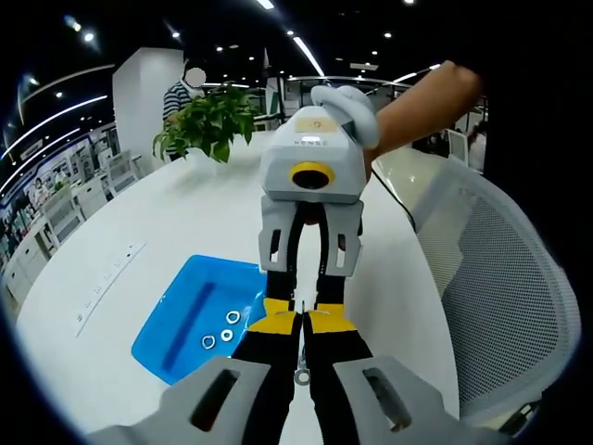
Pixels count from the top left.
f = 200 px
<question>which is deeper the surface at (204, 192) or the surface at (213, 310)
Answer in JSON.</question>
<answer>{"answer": "surface at (204, 192)"}</answer>
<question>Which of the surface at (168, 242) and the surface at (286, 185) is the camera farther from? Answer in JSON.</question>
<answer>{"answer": "surface at (168, 242)"}</answer>
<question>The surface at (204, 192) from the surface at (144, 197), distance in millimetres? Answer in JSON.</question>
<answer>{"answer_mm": 305}</answer>
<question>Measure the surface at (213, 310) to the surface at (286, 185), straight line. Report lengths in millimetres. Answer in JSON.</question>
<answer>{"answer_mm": 199}</answer>
